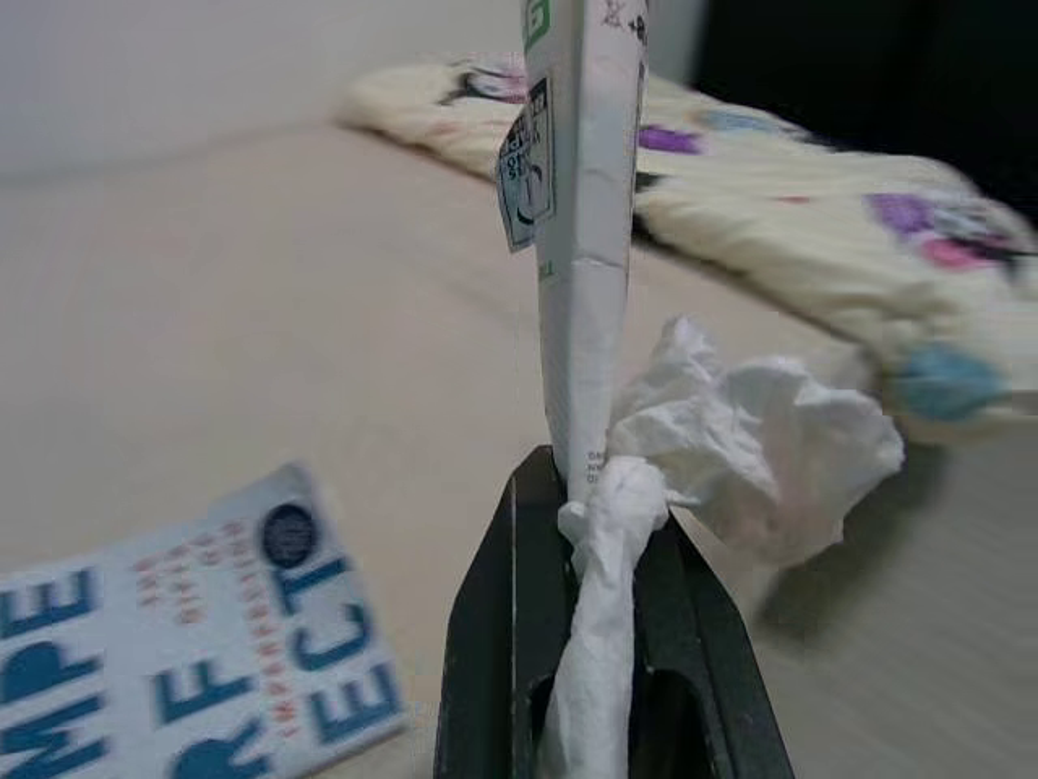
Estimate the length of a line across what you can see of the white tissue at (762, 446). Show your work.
True size ≈ 3.3 cm
Edge pixels: (649, 368), (850, 507)
Size in pixels = √((850 - 649)² + (507 - 368)²) = 244 px
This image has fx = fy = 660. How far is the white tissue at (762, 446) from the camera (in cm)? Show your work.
Depth = focal length × true size / size in pixels = 660 × 3.3 / 244 = 8.9 cm
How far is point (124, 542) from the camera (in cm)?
34.1
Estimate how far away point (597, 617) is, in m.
0.064
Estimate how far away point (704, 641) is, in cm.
6.5
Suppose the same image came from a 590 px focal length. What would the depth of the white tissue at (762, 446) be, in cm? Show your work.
Depth = focal length × true size / size in pixels = 590 × 3.3 / 244 = 8.0 cm
